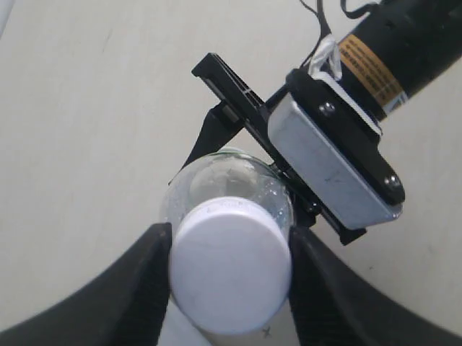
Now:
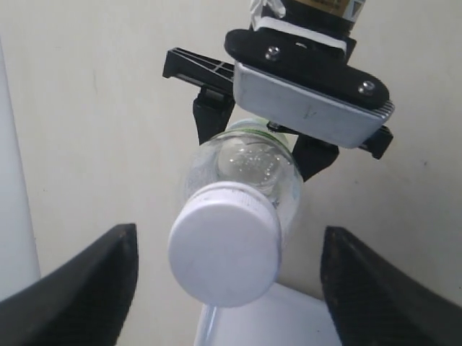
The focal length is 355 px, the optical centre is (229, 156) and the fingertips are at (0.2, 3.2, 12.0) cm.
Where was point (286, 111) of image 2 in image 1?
[313, 166]
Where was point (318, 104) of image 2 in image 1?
[346, 175]
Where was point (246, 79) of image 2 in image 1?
[293, 119]
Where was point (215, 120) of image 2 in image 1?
[221, 137]
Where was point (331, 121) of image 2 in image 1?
[348, 196]
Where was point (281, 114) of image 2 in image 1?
[306, 166]
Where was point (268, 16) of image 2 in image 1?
[327, 73]
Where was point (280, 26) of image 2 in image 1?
[336, 88]
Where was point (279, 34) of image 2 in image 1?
[333, 94]
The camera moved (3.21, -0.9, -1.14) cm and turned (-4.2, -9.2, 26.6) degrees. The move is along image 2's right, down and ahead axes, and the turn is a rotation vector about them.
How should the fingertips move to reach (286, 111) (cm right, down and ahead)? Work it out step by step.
Match in image 1: (313, 166)
Lens distortion: small
Corrected for the turn = (313, 166) rotated by (4.2, 9.2, -26.6) degrees = (364, 86)
Parallax in x = 364 - 286 = 78 px
Pixels from centre = 364 - 229 = 135 px
Depth = (focal length · move right - pixels from centre · move ahead) / parallax = (355 · 3.21 - 135 · (-1.14)) / 78 = (1139.55 - (-153.9)) / 78 = 1293.45 / 78 = 16.6 cm
Right of the camera = (x - centre x) · depth / focal length = (286 - 229) · 16.6 / 355 = 2.7 cm
Down from the camera = (y - centre y) · depth / focal length = (111 - 156) · 16.6 / 355 = -2.1 cm
From the fingertips = (right, down, depth) - fingertips = (2.7, -2.1, 16.6) - (0.2, 3.2, 12.0) = (2.5, -5.3, 4.6) cm
If I closed now, would that point be between the fingertips? no
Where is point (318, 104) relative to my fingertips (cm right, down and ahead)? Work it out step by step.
Match in image 1: (346, 175)
Lens distortion: small
Corrected for the turn = (346, 175) rotated by (4.2, 9.2, -26.6) degrees = (402, 78)
Parallax in x = 402 - 318 = 84 px
Pixels from centre = 402 - 229 = 173 px
Depth = (focal length · move right - pixels from centre · move ahead) / parallax = (355 · 3.21 - 173 · (-1.14)) / 84 = (1139.55 - (-197.22)) / 84 = 1336.77 / 84 = 15.9 cm
Right of the camera = (x - centre x) · depth / focal length = (318 - 229) · 15.9 / 355 = 4.0 cm
Down from the camera = (y - centre y) · depth / focal length = (104 - 156) · 15.9 / 355 = -2.3 cm
From the fingertips = (right, down, depth) - fingertips = (4.0, -2.3, 15.9) - (0.2, 3.2, 12.0) = (3.8, -5.5, 3.9) cm
If I closed now, would that point be between the fingertips? no
